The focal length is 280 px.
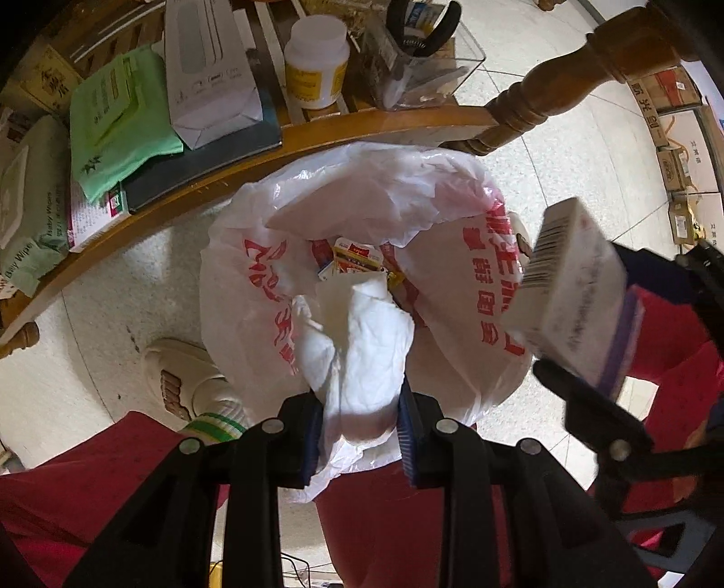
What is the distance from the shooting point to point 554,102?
0.167m

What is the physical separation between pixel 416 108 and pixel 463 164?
9.4cm

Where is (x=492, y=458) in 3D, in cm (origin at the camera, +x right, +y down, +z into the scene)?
(3.9, 4.6, 6.6)

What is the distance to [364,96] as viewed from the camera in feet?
0.683

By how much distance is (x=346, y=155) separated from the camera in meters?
0.161

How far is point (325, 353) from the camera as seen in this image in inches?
3.41

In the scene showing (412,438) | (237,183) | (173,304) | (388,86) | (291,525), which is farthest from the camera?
(291,525)

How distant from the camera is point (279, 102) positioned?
0.191m

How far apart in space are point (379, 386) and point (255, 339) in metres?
0.121

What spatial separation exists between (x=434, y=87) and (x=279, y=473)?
286mm

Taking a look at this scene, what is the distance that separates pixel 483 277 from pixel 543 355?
18.1cm

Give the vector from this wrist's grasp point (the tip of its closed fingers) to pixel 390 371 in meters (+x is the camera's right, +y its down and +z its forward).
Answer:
(0.010, -0.014, -0.045)

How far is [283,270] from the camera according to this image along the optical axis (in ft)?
0.884

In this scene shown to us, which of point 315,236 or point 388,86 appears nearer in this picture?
point 388,86

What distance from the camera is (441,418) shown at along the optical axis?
81mm

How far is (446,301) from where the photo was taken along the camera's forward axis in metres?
0.309

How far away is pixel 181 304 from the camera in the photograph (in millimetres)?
355

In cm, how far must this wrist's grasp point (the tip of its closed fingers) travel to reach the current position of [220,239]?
11.8

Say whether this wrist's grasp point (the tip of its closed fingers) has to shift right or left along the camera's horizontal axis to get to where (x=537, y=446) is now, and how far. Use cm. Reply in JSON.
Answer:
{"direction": "right", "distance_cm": 5.3}

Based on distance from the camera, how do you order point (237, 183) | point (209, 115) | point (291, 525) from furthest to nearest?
point (291, 525)
point (237, 183)
point (209, 115)

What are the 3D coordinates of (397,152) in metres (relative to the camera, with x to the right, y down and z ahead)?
(0.026, -0.105, 0.170)

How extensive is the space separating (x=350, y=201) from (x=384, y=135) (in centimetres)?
8.4

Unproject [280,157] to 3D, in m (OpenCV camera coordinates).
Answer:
(-0.066, -0.123, 0.203)

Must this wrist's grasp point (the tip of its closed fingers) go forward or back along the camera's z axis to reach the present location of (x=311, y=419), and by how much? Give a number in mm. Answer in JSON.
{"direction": "back", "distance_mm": 48}

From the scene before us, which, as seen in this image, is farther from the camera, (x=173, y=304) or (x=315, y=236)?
(x=173, y=304)

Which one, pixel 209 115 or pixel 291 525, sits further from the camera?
pixel 291 525

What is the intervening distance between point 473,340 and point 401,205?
15.6 centimetres
